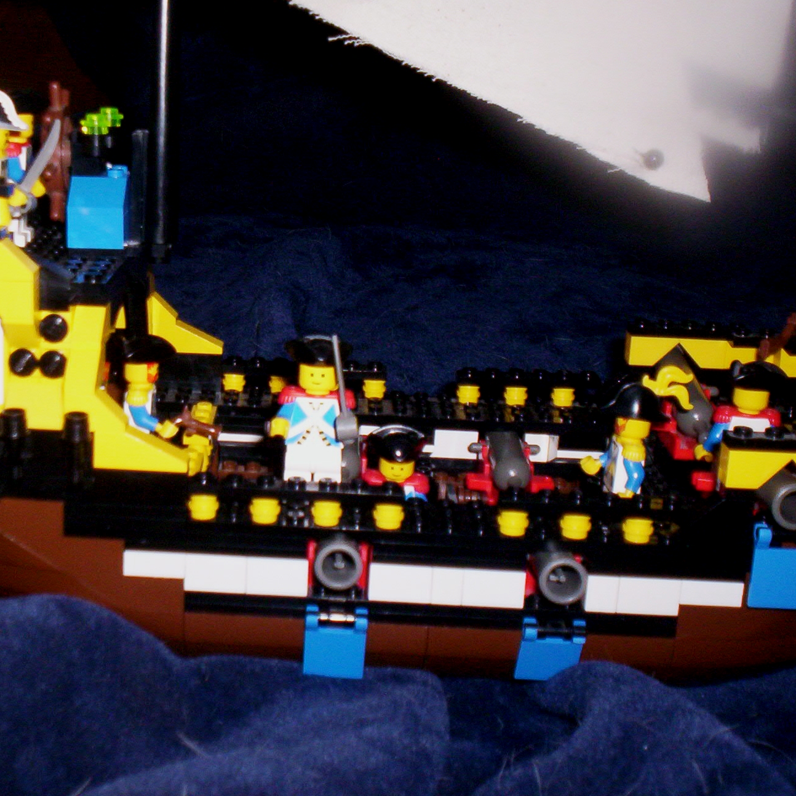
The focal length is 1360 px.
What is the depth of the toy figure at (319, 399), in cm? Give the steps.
Edges: (316, 334), (315, 482)
Physical size ≈ 4.1 cm
Apparent size = √((316 - 315)² + (482 - 334)²) = 148 px
Depth = focal length · physical size / apparent size = 1360 · 4.1 / 148 = 37.7 cm
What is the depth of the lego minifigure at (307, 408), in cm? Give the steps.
Edges: (313, 335), (316, 482)
Physical size ≈ 4.1 cm
Apparent size = √((316 - 313)² + (482 - 335)²) = 147 px
Depth = focal length · physical size / apparent size = 1360 · 4.1 / 147 = 37.9 cm
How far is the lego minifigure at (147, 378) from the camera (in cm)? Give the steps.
Edges: (148, 334), (150, 433)
Physical size ≈ 3.1 cm
Apparent size = √((150 - 148)² + (433 - 334)²) = 99 px
Depth = focal length · physical size / apparent size = 1360 · 3.1 / 99 = 42.6 cm
